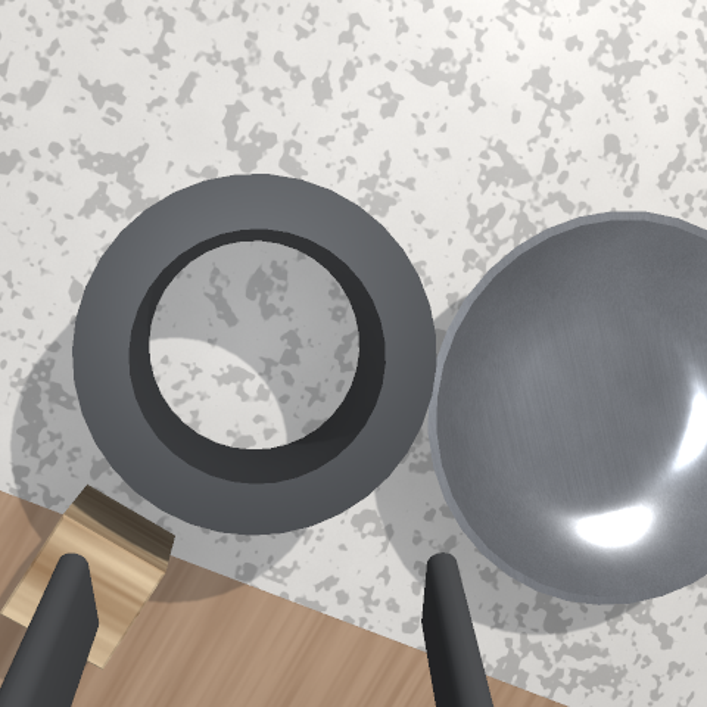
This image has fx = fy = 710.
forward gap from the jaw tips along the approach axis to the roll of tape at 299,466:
3.5in
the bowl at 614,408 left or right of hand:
right
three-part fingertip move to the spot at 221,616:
1.0in to the left; 4.2in down; 3.8in forward
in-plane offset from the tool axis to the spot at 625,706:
5.3in to the right; 6.2in down
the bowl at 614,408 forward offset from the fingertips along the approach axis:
5.3in
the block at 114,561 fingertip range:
4.2in
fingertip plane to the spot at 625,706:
3.7in
